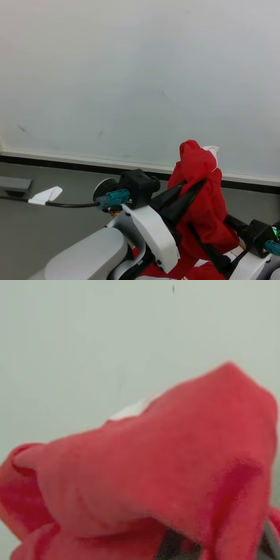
Query: Pick the nearer of the surface at (247, 332) and the surface at (214, 465).
Result: surface at (214, 465)
Query: Pick the nearer of the surface at (43, 325) and the surface at (175, 298).
Result: surface at (43, 325)
Query: How far off is the surface at (23, 403) from whoever took this picture? Answer in centimetres.
Result: 55.9
Query: At what distance from the camera does the surface at (44, 306) appear? Answer in centimetres.
Result: 54.0
